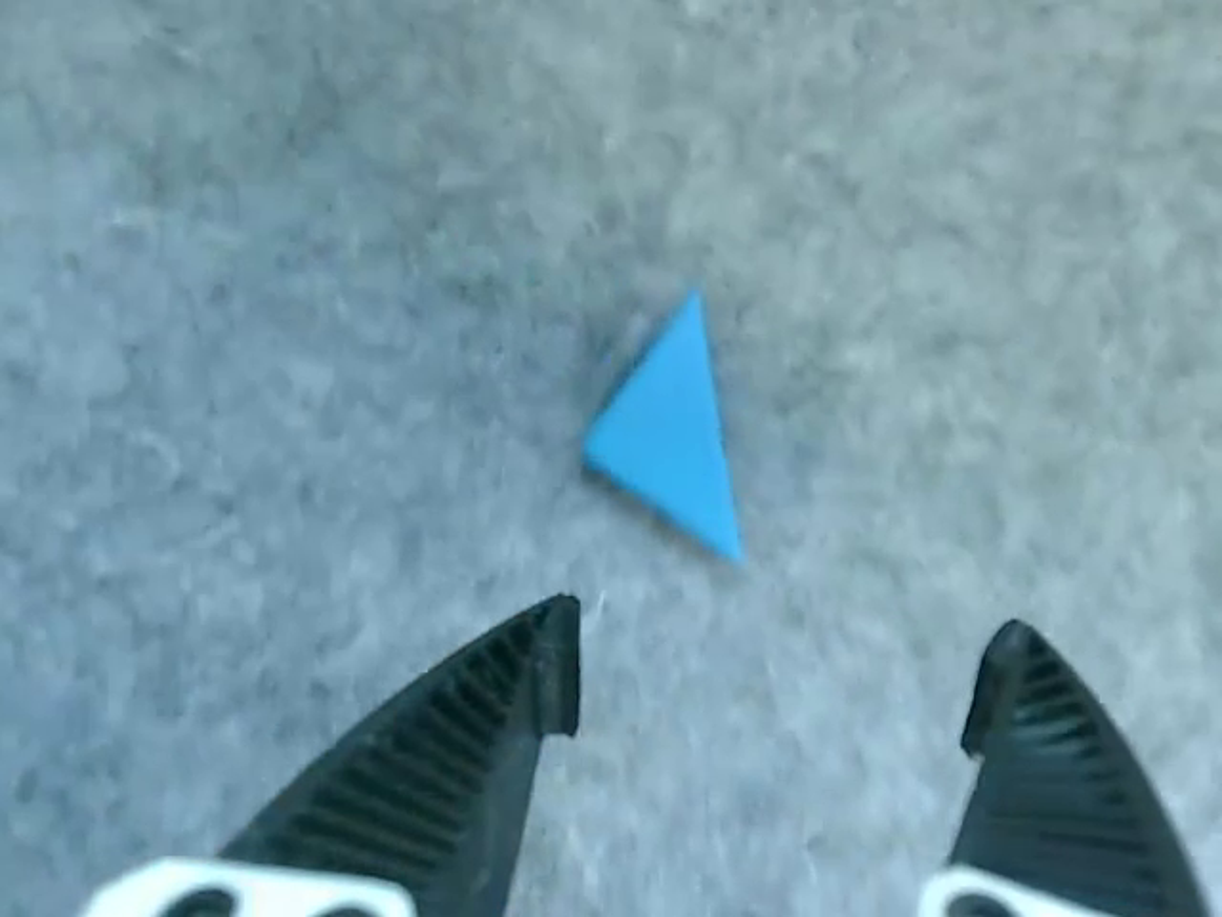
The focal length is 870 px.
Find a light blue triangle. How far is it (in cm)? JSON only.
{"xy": [671, 430], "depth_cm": 16.6}
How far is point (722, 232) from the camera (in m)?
0.174
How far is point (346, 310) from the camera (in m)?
0.172
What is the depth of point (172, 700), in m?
0.170
